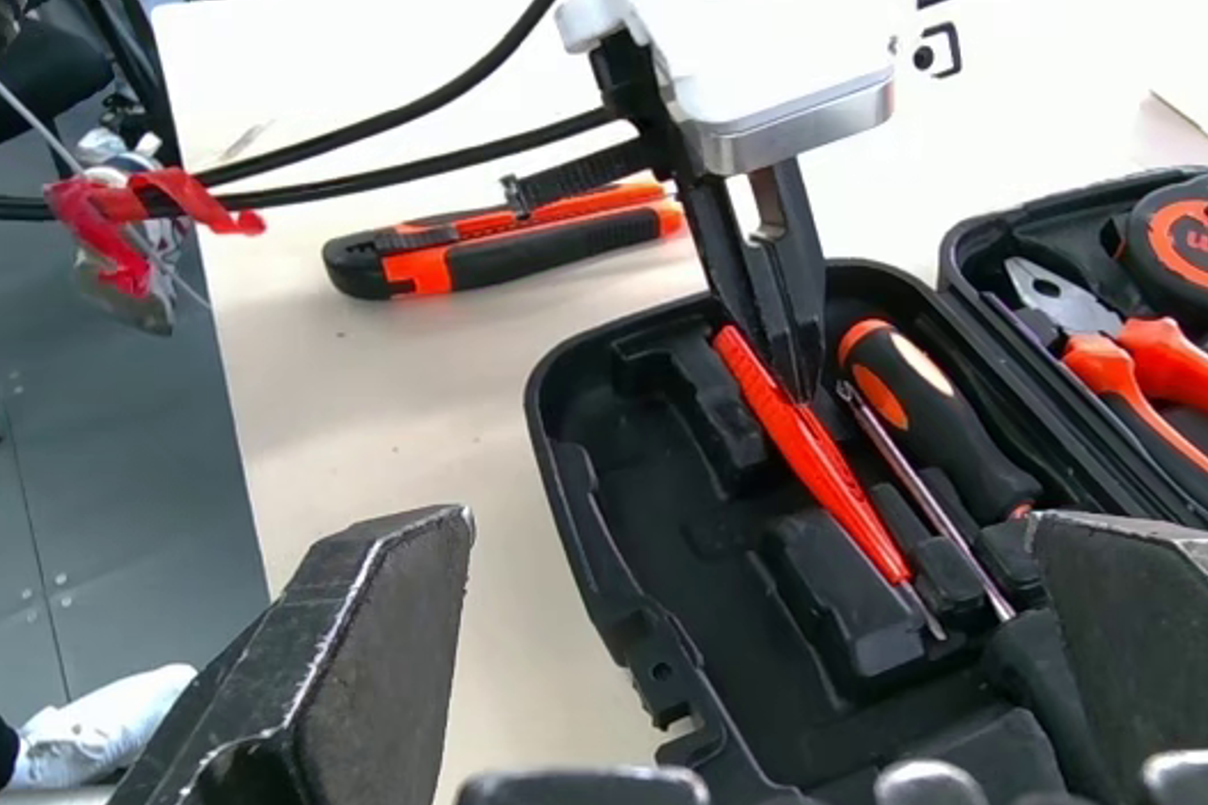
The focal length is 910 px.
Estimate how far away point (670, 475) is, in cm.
27.4
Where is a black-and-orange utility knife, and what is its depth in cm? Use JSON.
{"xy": [477, 248], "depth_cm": 32.6}
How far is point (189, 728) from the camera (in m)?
0.061
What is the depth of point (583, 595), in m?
0.223
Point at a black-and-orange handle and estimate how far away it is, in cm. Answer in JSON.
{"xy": [915, 397], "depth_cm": 26.9}
